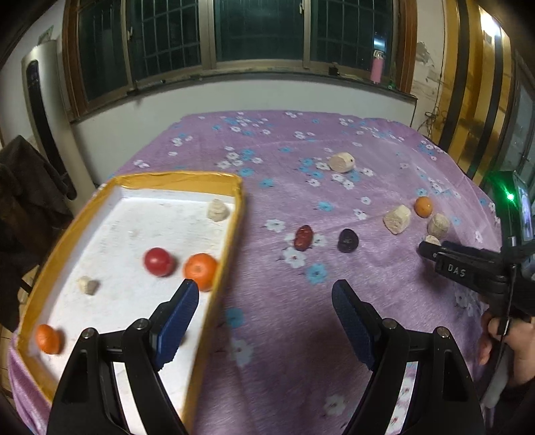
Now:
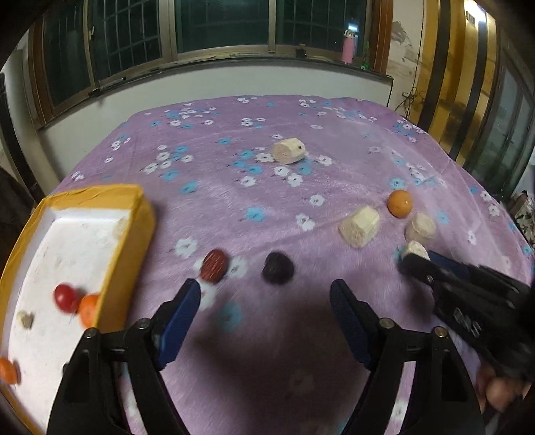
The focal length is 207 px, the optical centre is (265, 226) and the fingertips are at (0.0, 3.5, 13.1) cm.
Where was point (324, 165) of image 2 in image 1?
[368, 175]
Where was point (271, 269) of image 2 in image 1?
[345, 240]
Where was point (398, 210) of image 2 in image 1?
[422, 211]
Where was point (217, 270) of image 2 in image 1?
[307, 240]
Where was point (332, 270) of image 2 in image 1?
[381, 246]
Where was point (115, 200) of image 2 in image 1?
[207, 185]
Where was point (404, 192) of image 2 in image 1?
[427, 198]
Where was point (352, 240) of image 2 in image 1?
[393, 228]
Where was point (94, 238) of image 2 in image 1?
[179, 216]
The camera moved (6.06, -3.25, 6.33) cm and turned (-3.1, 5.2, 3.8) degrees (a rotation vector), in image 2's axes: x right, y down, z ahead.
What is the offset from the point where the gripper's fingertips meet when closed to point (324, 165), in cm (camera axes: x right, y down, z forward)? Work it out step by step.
Same point in image 1: (368, 175)
Lens distortion: too large to triangulate
Depth by eye ≈ 25.9 cm
Right of the camera ≈ 7.9 cm
Down from the camera ≈ -8.1 cm
From the fingertips = (right, down, depth) - fingertips = (7.9, -8.1, 25.9) - (0.0, 3.5, 13.1) = (7.9, -11.6, 12.8) cm
Between the fingers? no
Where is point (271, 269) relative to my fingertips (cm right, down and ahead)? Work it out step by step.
Same point in image 1: (345, 240)
Lens distortion: too large to triangulate
Depth by eye ≈ 14.7 cm
Right of the camera = (x - centre x) × depth / focal length = (271 - 265) × 14.7 / 207 = 0.4 cm
Down from the camera = (y - centre y) × depth / focal length = (269 - 226) × 14.7 / 207 = 3.1 cm
From the fingertips = (right, down, depth) - fingertips = (0.4, 3.1, 14.7) - (0.0, 3.5, 13.1) = (0.4, -0.4, 1.6) cm
Between the fingers? no
